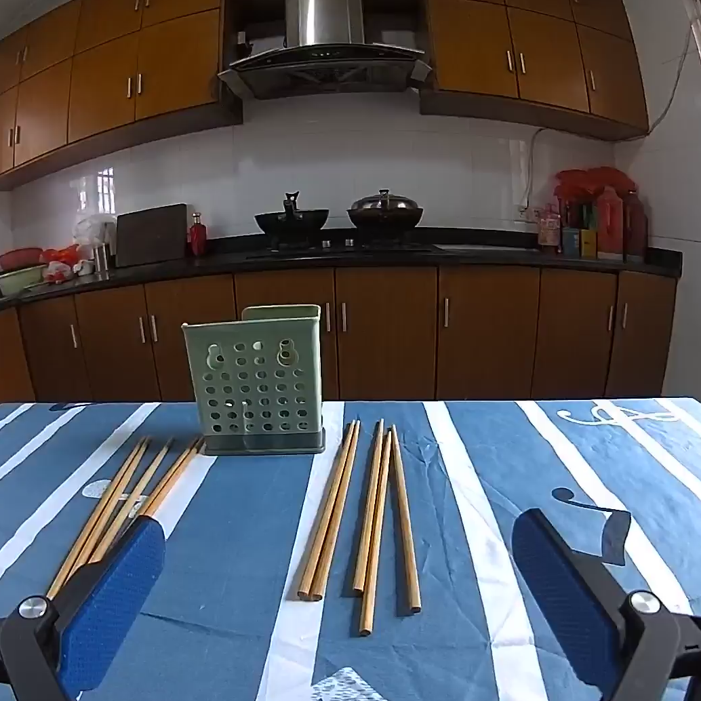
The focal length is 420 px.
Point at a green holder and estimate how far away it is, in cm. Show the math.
Position in the image: (259, 382)
Opposite edges: (193, 383), (321, 379)
Size in pixels = √((321 − 193)² + (383 − 379)²) = 128 px
Physical size ≈ 12.8 cm
Distance from the camera = focal length × physical size / size in pixels = 420 × 12.8 / 128 = 42.0 cm
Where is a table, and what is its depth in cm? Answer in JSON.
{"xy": [679, 498], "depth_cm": 29.9}
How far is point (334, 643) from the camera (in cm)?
21.5
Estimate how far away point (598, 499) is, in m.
0.322
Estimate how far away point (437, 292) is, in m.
1.467
